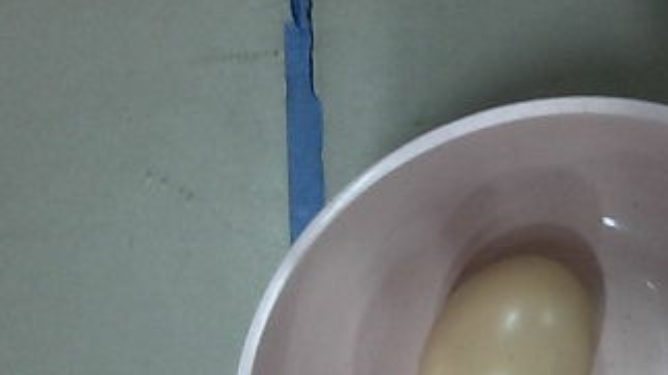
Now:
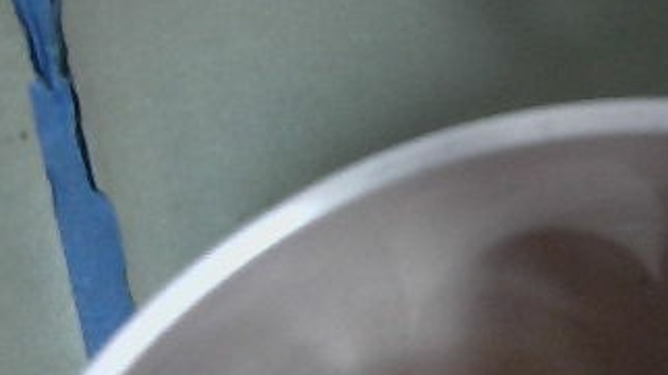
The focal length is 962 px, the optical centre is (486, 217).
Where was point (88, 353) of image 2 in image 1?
[289, 195]
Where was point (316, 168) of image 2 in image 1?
[450, 104]
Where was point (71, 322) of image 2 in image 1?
[283, 172]
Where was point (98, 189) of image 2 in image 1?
[314, 94]
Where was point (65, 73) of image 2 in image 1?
[308, 18]
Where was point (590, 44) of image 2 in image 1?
[634, 55]
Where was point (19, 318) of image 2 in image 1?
[253, 164]
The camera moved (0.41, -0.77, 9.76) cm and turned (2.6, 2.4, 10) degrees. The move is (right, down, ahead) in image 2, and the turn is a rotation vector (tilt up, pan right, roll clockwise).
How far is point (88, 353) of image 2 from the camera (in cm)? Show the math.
Same point in image 1: (289, 195)
Lens distortion: small
Corrected for the turn = (289, 195) rotated by (-2.6, -2.4, -10) degrees = (250, 277)
Parallax in x = 250 - 88 = 162 px
Pixels from centre = 250 - 486 = -236 px
Depth = (focal length · move right - pixels from centre · move ahead) / parallax = (962 · 0.41 - (-236) · 9.76) / 162 = (394.42 - (-2303.36)) / 162 = 2697.78 / 162 = 16.7 cm
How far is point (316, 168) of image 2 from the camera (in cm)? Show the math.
Same point in image 1: (450, 104)
Lens distortion: small
Corrected for the turn = (450, 104) rotated by (-2.6, -2.4, -10) degrees = (395, 159)
Parallax in x = 395 - 316 = 79 px
Pixels from centre = 395 - 486 = -91 px
Depth = (focal length · move right - pixels from centre · move ahead) / parallax = (962 · 0.41 - (-91) · 9.76) / 79 = (394.42 - (-888.16)) / 79 = 1282.58 / 79 = 16.2 cm
